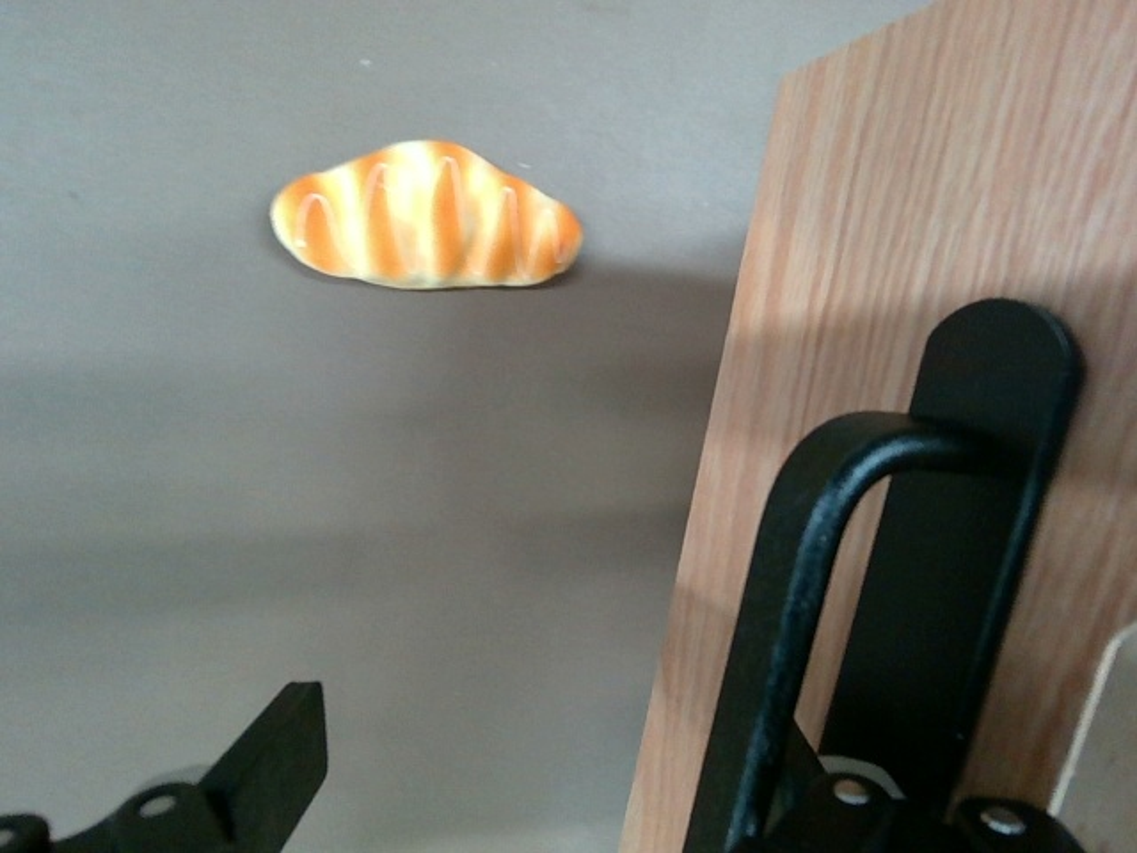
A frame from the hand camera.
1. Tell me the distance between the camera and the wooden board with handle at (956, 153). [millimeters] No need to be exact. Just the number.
136
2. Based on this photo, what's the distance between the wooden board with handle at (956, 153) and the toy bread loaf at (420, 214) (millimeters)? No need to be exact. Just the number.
211
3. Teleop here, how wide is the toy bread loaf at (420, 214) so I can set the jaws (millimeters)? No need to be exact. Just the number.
62
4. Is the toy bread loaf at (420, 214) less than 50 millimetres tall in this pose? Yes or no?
Yes.
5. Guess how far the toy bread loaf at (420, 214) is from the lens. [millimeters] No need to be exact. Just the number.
289
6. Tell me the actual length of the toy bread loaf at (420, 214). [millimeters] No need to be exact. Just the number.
132
